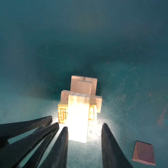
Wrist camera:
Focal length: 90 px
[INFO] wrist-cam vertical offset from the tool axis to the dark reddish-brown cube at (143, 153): Down: 110 millimeters.
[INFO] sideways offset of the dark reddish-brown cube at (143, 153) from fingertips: Right: 120 millimeters.
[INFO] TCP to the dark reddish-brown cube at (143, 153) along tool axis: 34 millimeters.
